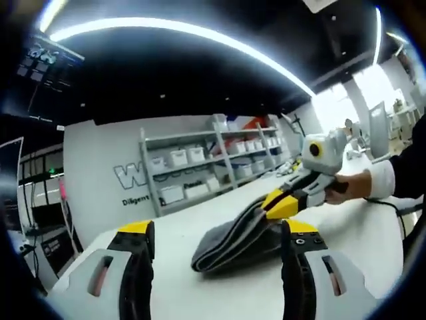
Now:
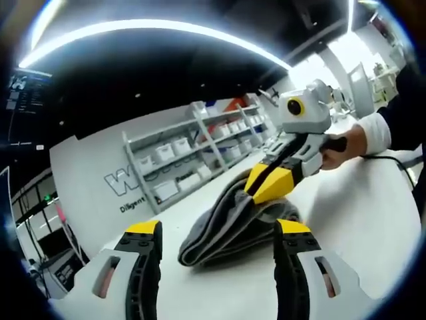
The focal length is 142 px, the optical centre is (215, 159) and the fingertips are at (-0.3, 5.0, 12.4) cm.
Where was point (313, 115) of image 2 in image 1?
[328, 160]
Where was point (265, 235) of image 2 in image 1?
[269, 251]
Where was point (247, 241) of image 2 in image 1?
[253, 255]
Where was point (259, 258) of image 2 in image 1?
[262, 270]
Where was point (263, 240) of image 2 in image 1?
[266, 254]
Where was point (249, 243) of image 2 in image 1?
[255, 256]
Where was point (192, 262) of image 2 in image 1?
[205, 268]
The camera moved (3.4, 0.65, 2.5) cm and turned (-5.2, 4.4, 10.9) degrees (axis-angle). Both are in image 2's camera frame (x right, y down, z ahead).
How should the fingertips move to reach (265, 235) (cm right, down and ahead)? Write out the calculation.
Same point in image 1: (269, 251)
Lens distortion: too large to triangulate
Depth by eye ≈ 17.4 cm
Right of the camera ≈ 7.2 cm
Down from the camera ≈ 10.9 cm
From the fingertips = (right, down, depth) - fingertips = (7.2, 10.9, 17.4) - (-0.3, 5.0, 12.4) = (7.5, 5.9, 5.0) cm
Would the fingertips close on that exact spot? no
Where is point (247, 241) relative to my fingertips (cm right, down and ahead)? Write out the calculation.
Same point in image 1: (253, 255)
Lens distortion: too large to triangulate
Depth by eye ≈ 17.4 cm
Right of the camera ≈ 4.5 cm
Down from the camera ≈ 11.6 cm
From the fingertips = (right, down, depth) - fingertips = (4.5, 11.6, 17.4) - (-0.3, 5.0, 12.4) = (4.8, 6.6, 5.0) cm
Would the fingertips close on that exact spot? no
